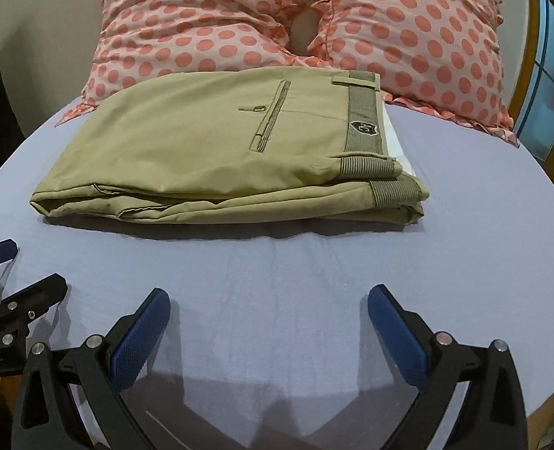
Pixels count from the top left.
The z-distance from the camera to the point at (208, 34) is 29 cm.
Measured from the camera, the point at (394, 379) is 9 cm away.
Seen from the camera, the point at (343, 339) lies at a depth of 10 cm.
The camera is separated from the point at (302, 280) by 12 cm.
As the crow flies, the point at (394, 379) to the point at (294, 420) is 5 cm.
